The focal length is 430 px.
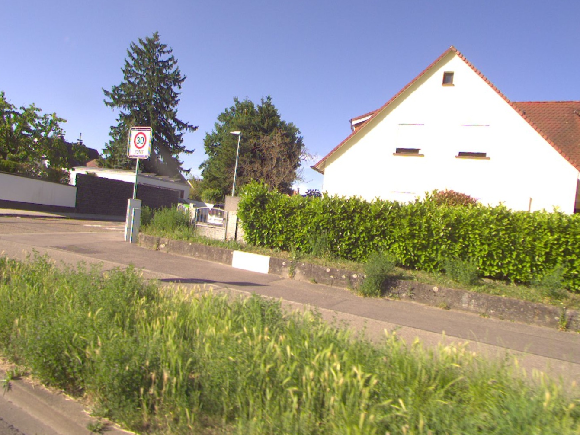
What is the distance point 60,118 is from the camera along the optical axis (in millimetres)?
20206

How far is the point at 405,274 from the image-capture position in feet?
28.4

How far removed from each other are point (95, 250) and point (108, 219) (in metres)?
12.9

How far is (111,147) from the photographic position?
54.8 metres

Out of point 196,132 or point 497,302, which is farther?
point 196,132

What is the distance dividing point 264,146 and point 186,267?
32.6 meters

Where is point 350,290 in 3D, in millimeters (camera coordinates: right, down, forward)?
(1173, 1391, 8469)

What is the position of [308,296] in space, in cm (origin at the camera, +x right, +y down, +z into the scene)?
(32, 132, 739)

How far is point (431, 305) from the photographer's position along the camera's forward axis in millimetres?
7889

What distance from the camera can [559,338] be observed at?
6475 millimetres

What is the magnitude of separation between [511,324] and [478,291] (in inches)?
29.4

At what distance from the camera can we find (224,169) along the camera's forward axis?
4561 cm

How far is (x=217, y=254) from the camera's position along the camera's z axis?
396 inches

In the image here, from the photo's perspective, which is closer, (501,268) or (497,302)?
(497,302)

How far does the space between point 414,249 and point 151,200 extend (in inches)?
805

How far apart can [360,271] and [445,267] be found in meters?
1.64

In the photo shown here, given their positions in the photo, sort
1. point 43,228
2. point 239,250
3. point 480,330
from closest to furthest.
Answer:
point 480,330 < point 239,250 < point 43,228

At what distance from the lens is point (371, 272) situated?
8.12 meters

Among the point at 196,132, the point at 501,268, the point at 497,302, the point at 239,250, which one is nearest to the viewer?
the point at 497,302

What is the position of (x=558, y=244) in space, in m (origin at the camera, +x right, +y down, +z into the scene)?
(4.87, 0.48, 8.04)

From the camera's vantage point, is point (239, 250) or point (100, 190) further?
point (100, 190)

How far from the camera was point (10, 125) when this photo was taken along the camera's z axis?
2140 cm

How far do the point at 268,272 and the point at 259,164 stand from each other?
122 feet
